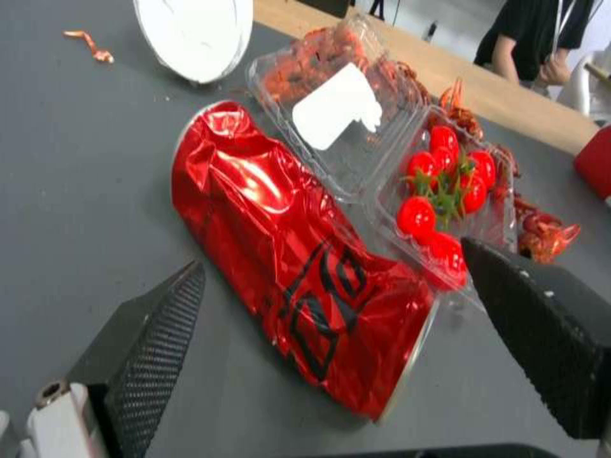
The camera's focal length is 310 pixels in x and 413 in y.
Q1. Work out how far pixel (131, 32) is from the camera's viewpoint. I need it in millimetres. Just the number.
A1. 291

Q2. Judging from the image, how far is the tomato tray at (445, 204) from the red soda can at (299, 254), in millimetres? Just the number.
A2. 169

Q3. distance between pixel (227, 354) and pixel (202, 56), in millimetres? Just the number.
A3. 187

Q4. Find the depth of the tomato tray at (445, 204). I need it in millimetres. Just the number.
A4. 259

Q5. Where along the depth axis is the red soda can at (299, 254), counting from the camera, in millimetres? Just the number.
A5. 142

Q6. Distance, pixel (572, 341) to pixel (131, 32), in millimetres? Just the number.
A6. 353

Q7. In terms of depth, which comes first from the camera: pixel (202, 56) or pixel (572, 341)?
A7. pixel (572, 341)

